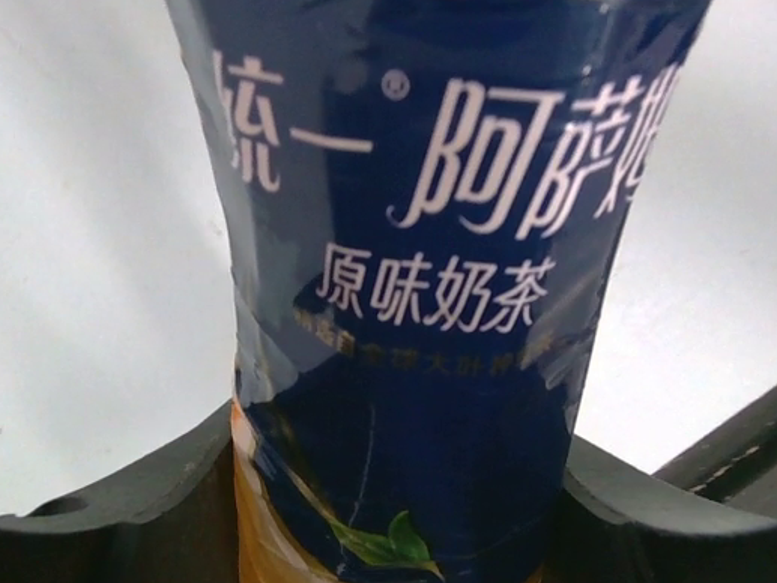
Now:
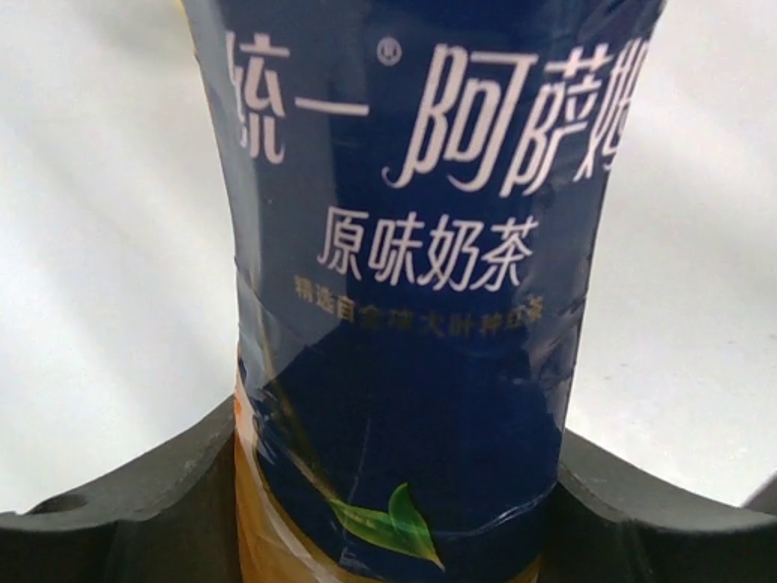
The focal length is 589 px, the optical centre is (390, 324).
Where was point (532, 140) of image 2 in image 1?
moved
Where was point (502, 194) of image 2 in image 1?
moved
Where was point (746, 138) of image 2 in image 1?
out of view
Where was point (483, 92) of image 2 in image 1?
moved
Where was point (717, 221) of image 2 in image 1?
[766, 98]
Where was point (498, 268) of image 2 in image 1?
moved
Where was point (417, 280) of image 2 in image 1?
moved
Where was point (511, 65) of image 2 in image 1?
moved
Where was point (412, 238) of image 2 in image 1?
moved
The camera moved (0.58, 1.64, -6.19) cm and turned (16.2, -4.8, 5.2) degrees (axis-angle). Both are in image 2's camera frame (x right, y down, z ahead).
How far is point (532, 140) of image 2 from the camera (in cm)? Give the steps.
In image 1: it moved, so can't triangulate
Depth by eye ≈ 5.7 cm
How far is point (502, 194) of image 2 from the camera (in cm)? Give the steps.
In image 1: it moved, so can't triangulate
Depth by eye ≈ 5.9 cm
